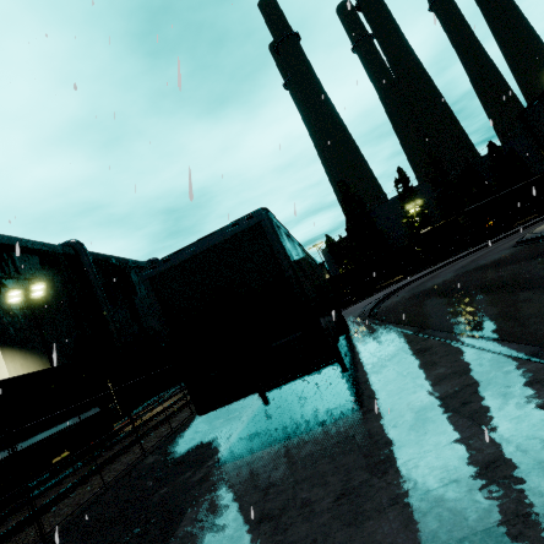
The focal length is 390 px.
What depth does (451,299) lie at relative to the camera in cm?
1631

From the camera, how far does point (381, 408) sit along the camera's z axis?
5.98 m

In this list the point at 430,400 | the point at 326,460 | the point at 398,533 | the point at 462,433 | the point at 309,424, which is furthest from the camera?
the point at 309,424

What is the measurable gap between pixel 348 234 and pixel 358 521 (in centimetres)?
6990

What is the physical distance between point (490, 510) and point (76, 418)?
1770 centimetres

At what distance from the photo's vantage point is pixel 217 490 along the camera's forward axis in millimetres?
5573

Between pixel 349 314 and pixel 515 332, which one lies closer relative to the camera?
pixel 515 332

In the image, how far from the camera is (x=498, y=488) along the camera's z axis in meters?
3.03

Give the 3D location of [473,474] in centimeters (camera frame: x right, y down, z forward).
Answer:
(168, 171, 333)

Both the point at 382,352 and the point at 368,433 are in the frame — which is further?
the point at 382,352

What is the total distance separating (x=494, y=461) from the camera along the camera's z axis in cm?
340

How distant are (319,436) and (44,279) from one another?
31751mm

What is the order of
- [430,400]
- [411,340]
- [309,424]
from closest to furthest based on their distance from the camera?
[430,400], [309,424], [411,340]

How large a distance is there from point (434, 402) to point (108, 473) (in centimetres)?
926

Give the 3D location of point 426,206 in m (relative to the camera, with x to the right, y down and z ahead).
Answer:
(26.55, -11.16, 68.63)

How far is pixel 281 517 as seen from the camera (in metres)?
4.01

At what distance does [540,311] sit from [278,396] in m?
6.42

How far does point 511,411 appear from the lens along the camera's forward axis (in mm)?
4142

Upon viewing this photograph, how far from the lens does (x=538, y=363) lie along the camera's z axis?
200 inches

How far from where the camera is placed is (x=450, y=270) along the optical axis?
3410 cm

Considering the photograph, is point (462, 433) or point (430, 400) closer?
point (462, 433)

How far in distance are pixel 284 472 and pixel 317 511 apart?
140 centimetres

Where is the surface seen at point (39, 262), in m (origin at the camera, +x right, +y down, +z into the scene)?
(-19.08, -0.70, 31.50)
